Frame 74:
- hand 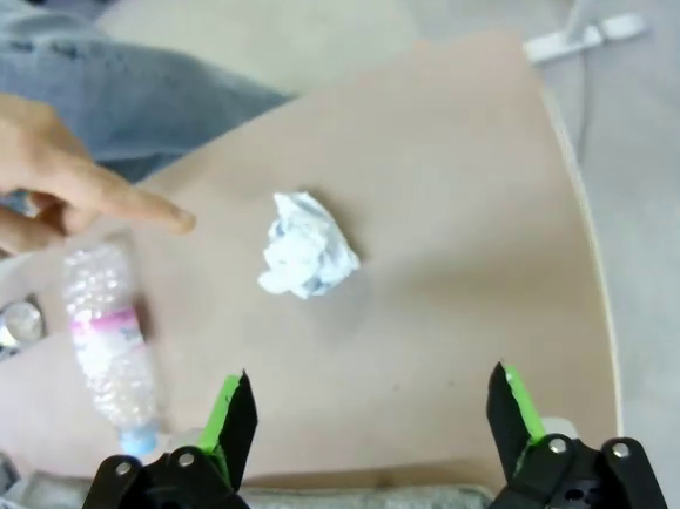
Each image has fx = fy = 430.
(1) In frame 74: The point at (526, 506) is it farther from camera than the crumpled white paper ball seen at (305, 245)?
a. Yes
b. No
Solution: b
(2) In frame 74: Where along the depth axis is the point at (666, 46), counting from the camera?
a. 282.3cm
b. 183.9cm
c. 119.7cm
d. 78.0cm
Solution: d
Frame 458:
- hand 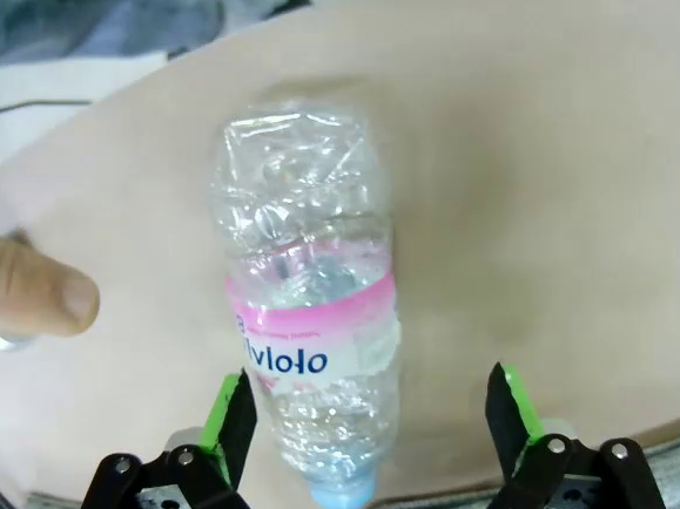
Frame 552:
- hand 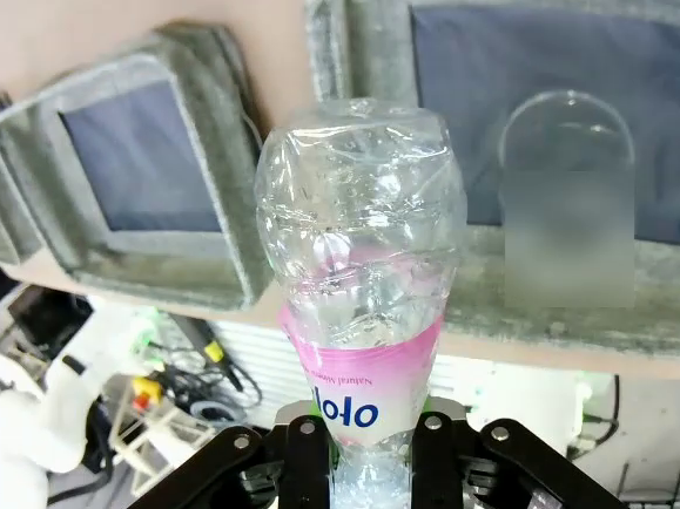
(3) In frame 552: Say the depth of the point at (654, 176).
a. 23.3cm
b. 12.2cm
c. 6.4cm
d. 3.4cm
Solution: a
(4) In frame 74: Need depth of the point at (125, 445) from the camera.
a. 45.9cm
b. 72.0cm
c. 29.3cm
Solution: c
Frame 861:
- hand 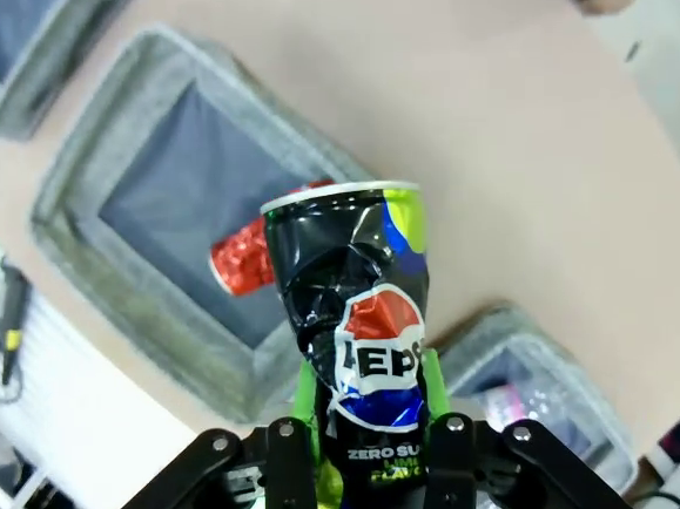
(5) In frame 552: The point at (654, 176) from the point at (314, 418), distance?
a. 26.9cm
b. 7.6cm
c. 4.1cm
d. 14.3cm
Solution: a
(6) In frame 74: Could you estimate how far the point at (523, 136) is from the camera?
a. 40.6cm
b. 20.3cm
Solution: b
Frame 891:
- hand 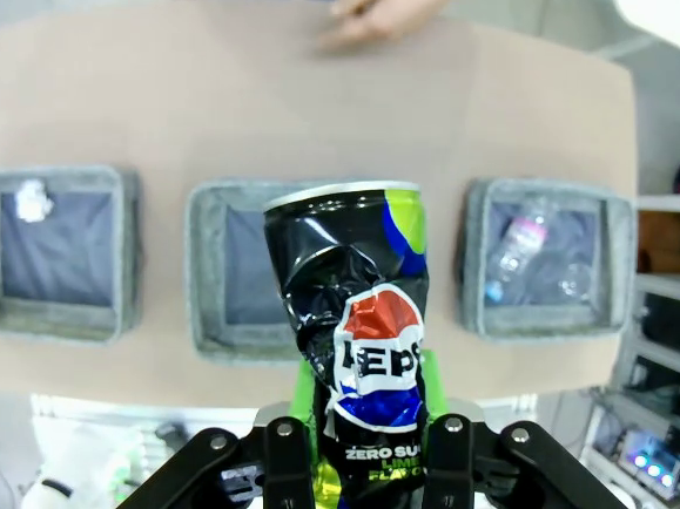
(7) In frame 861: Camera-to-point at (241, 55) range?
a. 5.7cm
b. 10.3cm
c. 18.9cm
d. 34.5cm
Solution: d
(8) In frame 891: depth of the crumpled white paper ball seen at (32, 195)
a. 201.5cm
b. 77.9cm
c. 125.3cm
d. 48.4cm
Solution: d
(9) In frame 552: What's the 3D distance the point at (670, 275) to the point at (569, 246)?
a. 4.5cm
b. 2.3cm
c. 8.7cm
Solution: c
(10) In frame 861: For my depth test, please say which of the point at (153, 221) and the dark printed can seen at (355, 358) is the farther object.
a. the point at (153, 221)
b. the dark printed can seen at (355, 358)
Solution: a
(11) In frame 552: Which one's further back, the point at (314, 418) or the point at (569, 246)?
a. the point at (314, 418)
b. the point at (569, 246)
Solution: b
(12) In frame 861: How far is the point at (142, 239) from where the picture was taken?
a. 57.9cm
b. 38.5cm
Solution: b
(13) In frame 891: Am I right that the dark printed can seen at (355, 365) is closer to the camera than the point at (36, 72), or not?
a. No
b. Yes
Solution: b
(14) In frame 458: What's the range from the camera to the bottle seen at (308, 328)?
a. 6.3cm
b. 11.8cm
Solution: b
